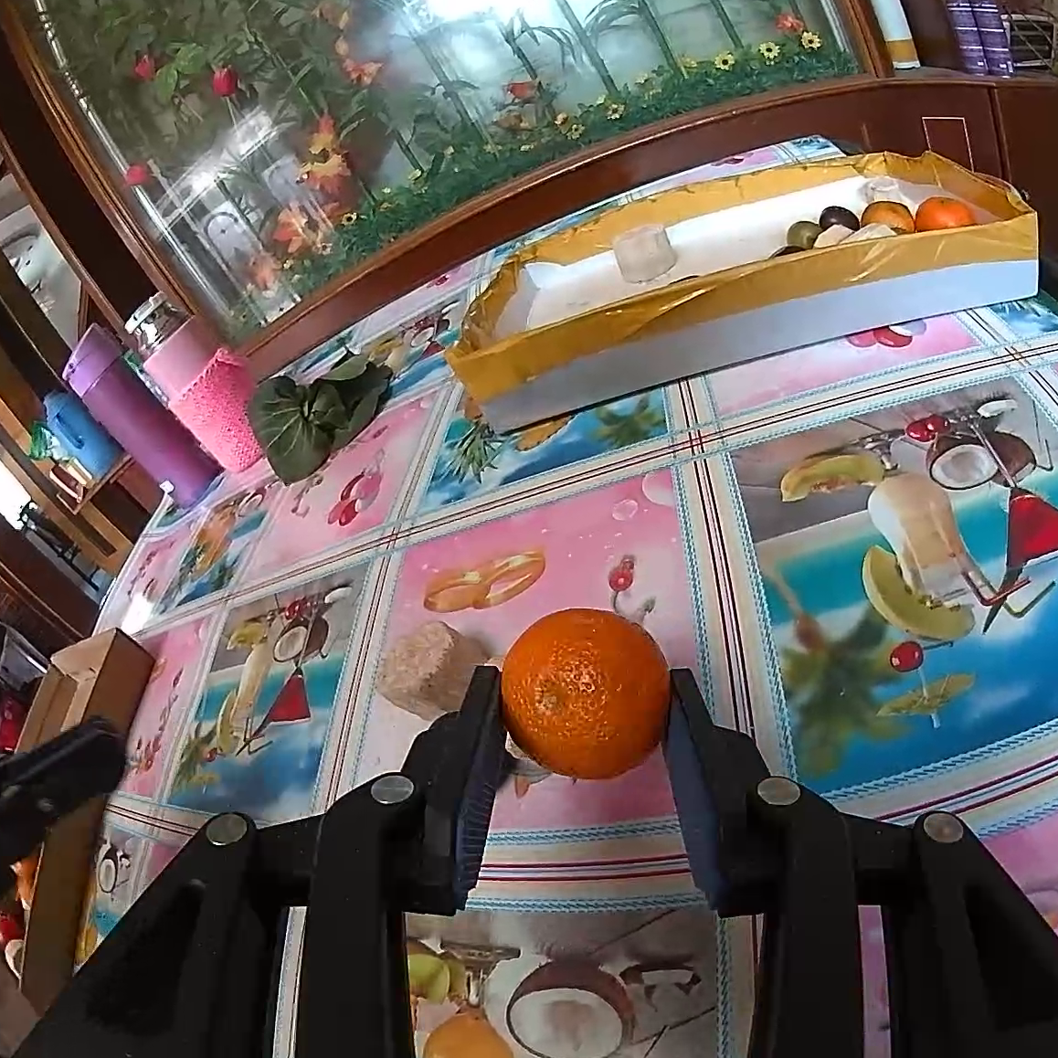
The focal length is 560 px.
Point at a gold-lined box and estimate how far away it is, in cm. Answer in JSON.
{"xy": [767, 295], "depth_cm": 20.5}
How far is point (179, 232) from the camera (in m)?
1.070
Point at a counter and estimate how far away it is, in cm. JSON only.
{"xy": [904, 775], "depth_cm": 10.8}
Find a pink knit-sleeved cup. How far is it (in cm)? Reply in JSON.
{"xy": [216, 403], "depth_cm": 41.1}
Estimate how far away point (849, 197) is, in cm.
30.4
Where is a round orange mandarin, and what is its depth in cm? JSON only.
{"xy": [586, 692], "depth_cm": 10.2}
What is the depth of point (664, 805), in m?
0.131
